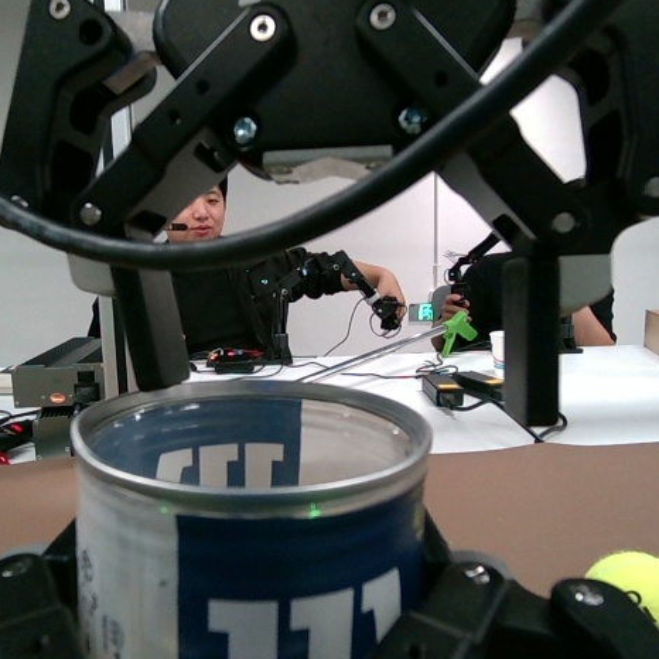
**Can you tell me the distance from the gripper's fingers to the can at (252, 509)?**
8.3cm

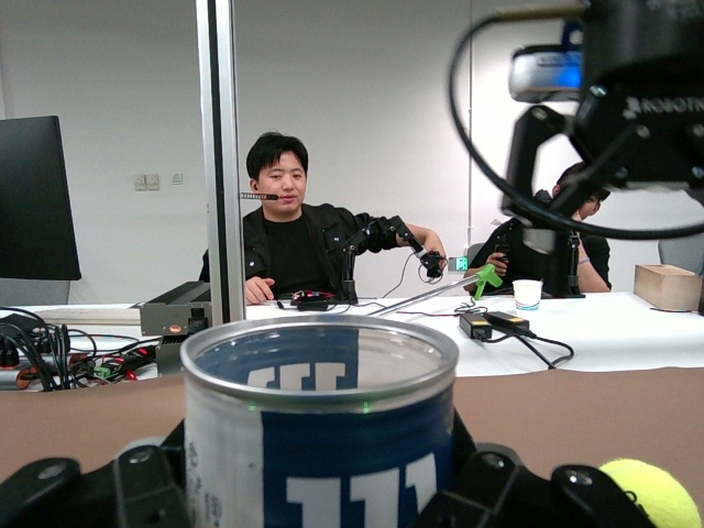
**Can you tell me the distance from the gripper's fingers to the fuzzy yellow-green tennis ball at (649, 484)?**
26.4cm

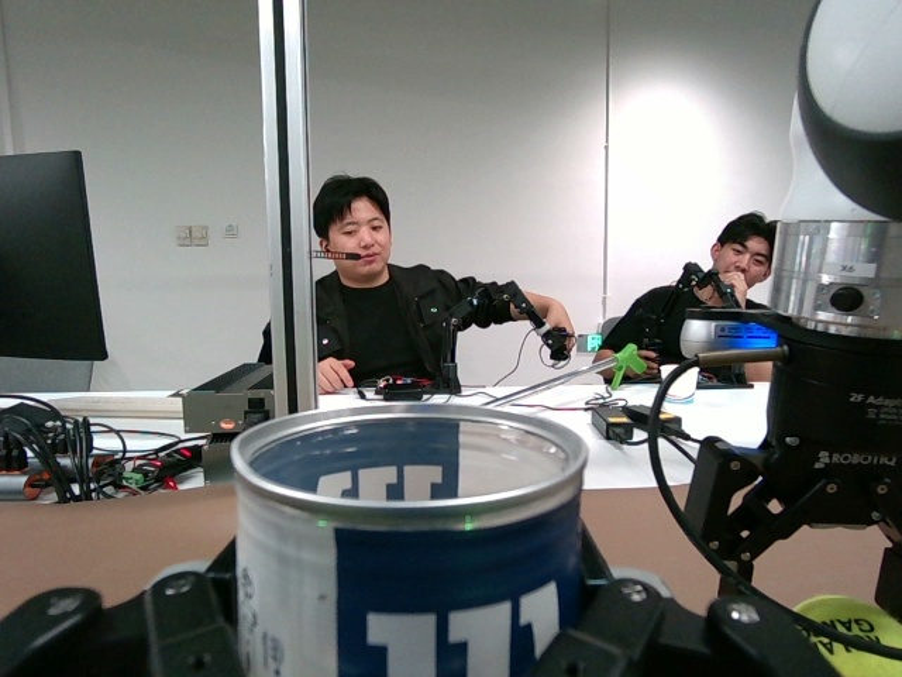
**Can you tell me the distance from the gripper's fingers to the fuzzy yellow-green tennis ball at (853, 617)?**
25.8cm

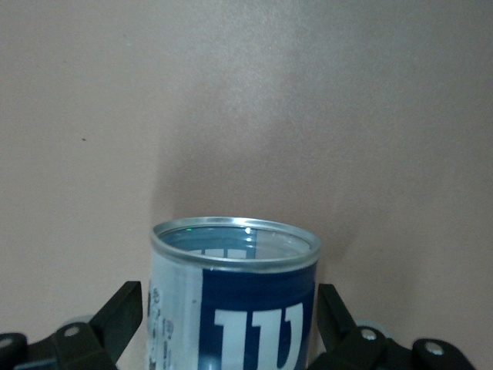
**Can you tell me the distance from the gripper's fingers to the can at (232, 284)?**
7.1cm

